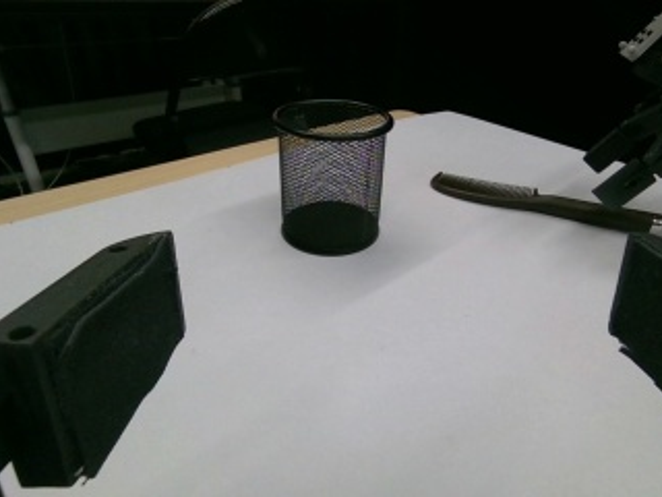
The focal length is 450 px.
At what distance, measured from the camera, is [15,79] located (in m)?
1.734

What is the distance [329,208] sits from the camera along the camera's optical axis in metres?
0.335

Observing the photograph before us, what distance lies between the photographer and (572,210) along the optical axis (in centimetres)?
40.5

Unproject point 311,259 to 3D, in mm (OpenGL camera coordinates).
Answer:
(-14, -9, -351)

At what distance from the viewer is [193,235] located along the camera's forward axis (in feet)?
1.247

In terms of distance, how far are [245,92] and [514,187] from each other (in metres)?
1.583

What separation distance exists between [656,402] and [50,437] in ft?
0.939

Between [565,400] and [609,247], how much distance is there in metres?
0.194

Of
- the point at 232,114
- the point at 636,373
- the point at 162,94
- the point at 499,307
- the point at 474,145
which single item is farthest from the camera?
the point at 162,94

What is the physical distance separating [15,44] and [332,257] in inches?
74.28

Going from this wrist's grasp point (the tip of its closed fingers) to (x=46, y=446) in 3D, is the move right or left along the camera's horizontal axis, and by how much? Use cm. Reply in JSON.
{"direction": "left", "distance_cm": 5.6}

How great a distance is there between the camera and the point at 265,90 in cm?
179.8

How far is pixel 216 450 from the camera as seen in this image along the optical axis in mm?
217

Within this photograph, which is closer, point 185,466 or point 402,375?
point 185,466

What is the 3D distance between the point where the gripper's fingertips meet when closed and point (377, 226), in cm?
26.3

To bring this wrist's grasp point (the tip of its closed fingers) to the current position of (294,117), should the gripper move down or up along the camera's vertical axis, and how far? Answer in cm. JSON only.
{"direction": "up", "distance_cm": 10.5}

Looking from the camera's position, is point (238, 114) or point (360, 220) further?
point (238, 114)

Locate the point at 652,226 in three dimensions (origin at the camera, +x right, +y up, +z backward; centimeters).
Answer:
(29.0, 2.0, -37.9)

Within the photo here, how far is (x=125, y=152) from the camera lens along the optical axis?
211.4 cm

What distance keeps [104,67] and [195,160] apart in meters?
1.617

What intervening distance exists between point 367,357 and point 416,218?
0.180m

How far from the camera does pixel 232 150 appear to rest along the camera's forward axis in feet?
1.954

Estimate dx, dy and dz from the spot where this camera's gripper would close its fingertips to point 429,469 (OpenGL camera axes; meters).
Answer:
(0.027, -0.102, -0.097)

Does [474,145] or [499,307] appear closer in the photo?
[499,307]

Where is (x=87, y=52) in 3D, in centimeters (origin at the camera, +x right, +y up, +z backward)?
(-93.9, 75.9, -181.4)

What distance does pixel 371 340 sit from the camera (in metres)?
0.278

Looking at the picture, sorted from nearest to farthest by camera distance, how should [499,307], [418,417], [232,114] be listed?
[418,417] → [499,307] → [232,114]
